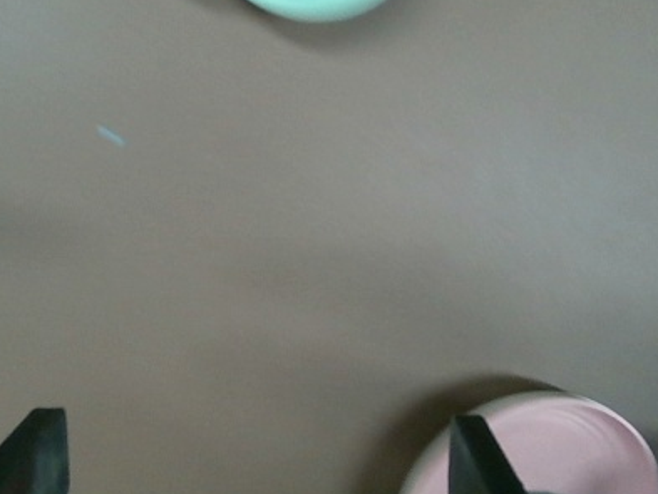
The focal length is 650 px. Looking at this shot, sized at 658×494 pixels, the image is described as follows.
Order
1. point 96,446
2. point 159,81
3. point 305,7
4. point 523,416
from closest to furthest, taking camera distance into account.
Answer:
point 305,7 < point 159,81 < point 96,446 < point 523,416

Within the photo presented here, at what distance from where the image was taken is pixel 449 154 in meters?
0.424

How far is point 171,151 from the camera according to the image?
38.8 centimetres

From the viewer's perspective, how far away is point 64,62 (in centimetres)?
36.6

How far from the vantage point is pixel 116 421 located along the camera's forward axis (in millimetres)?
410

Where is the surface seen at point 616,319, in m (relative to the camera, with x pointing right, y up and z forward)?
(0.203, -0.050, 0.470)

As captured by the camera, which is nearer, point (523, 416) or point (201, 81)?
point (201, 81)

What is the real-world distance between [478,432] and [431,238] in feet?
0.967

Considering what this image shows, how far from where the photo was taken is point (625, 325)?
1.551 ft

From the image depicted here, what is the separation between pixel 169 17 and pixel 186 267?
152 mm

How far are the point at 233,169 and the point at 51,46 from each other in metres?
0.129

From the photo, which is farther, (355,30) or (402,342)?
(402,342)

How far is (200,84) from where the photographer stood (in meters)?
0.384

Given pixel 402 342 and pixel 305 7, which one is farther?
pixel 402 342

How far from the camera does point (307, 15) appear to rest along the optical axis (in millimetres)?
357

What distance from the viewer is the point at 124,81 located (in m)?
0.375

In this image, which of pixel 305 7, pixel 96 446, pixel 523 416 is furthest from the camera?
pixel 523 416

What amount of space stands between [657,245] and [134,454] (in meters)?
0.383

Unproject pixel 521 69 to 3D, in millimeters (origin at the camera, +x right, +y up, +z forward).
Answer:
(126, 117, 424)

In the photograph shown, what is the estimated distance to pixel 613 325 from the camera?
471mm

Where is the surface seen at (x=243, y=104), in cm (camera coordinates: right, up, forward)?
(-5.3, 8.7, 39.2)

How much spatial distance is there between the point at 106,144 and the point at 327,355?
194 mm
